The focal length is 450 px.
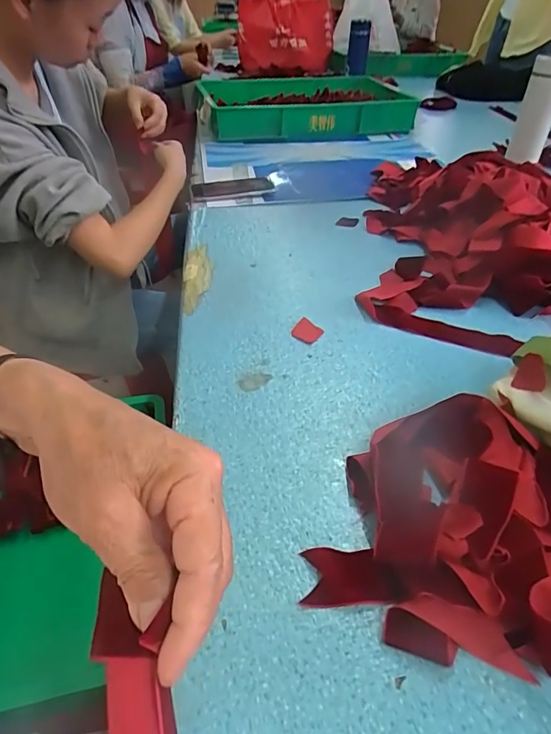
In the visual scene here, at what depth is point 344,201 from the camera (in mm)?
831

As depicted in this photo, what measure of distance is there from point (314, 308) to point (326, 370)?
0.118 meters

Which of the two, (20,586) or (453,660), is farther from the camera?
(20,586)

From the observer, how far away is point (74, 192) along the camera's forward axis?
2.064ft

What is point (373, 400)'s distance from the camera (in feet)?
1.483

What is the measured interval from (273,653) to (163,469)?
6.71 inches

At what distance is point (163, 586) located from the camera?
0.612 ft

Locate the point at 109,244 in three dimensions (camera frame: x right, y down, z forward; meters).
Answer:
(-0.241, -0.178, 0.656)

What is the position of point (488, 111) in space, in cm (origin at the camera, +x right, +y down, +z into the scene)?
(70.4, -84.6, 150.2)

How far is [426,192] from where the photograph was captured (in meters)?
0.786

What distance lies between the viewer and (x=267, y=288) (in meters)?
0.614

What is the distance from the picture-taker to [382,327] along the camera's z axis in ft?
1.793

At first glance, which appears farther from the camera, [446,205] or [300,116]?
[300,116]

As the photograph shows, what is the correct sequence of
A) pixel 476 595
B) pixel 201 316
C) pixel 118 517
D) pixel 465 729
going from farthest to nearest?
pixel 201 316 > pixel 476 595 > pixel 465 729 > pixel 118 517

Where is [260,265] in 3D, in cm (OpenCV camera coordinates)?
(-2.3, -14.8, 66.3)

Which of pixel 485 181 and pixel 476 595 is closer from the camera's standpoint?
pixel 476 595

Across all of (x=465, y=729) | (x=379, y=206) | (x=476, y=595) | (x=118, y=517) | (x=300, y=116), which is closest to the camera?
(x=118, y=517)

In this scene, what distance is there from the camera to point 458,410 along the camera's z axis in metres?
0.401

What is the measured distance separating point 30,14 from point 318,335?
0.540 metres

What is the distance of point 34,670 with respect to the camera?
0.541 metres

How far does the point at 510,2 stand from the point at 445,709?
238.4 centimetres

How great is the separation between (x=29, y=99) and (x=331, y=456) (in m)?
0.620

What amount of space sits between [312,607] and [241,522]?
0.263 ft
